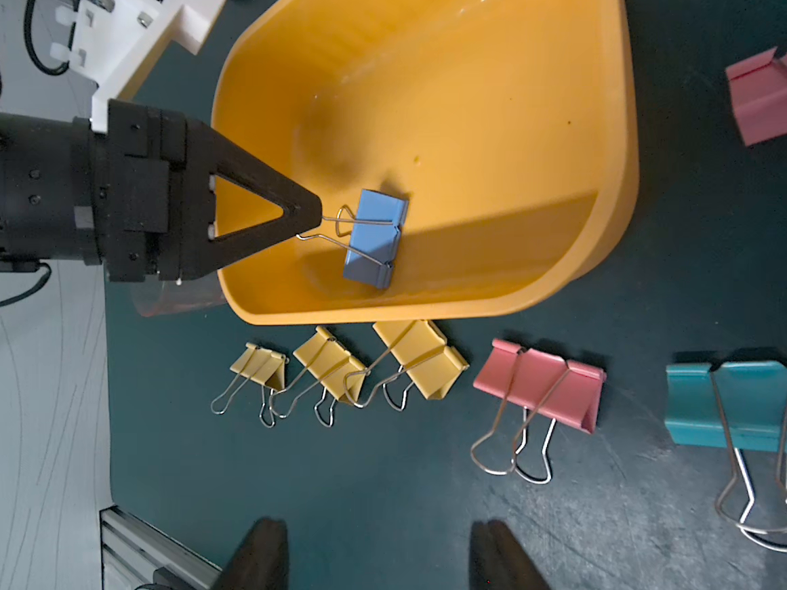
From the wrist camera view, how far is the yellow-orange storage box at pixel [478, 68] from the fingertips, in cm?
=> 21.9 cm
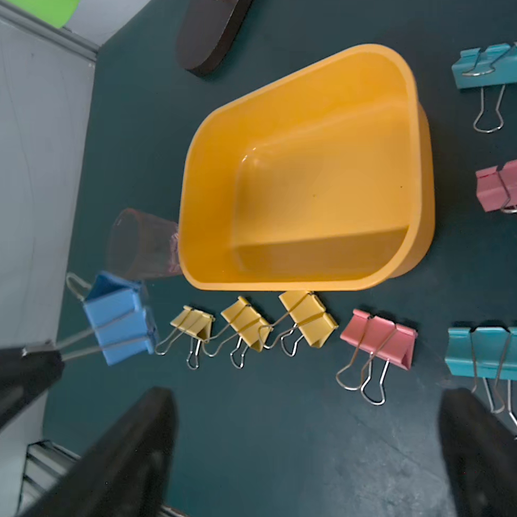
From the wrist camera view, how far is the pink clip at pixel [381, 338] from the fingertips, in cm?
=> 18.9 cm
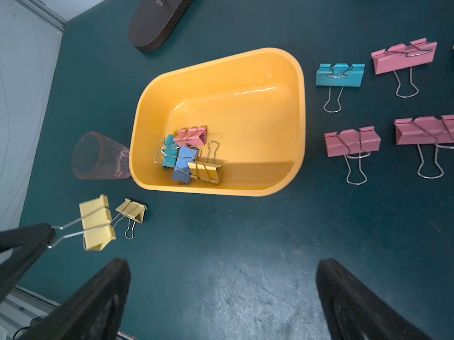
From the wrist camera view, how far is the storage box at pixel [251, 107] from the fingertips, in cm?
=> 24.6 cm
